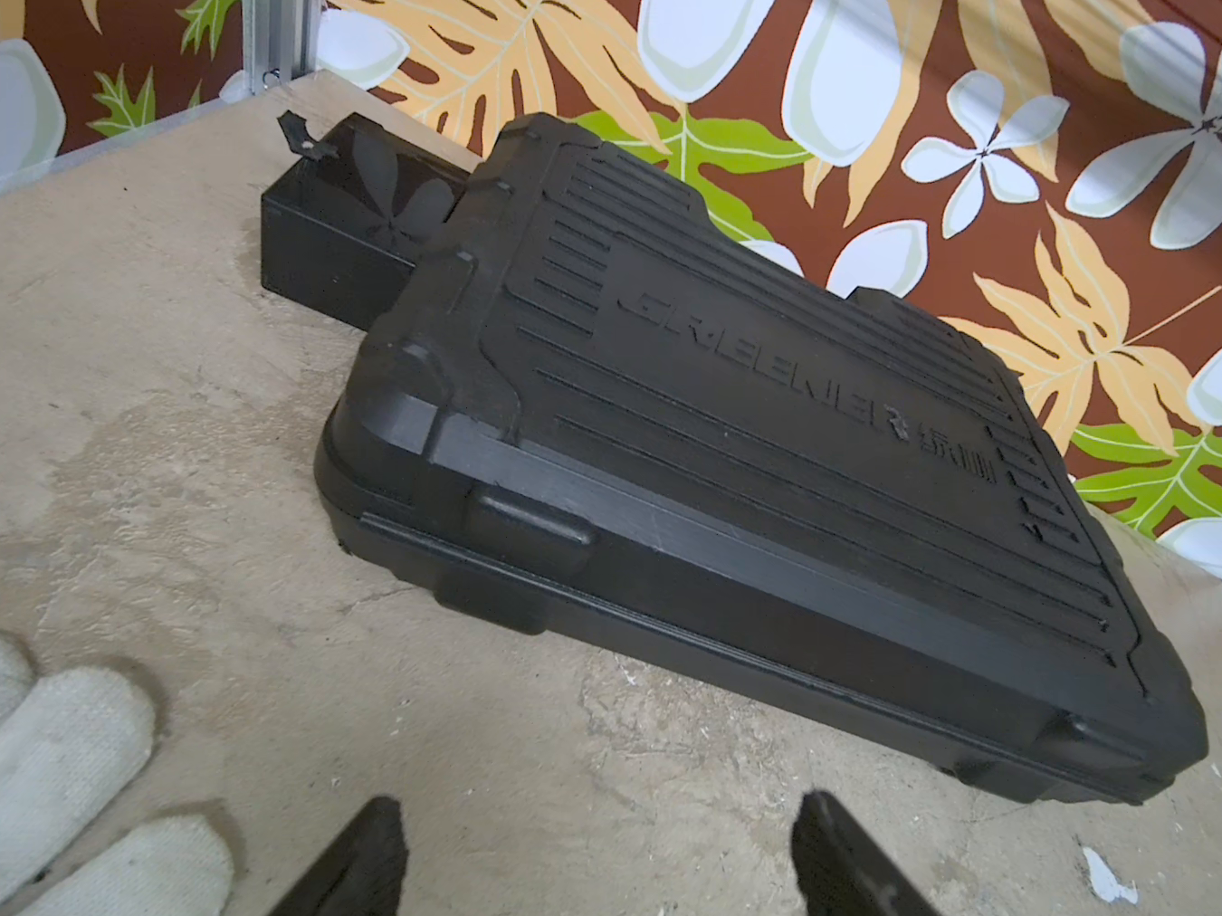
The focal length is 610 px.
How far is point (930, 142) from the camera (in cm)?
43.2
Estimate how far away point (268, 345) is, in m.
0.268
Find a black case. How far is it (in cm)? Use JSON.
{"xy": [672, 458], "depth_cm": 20.9}
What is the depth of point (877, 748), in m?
0.273
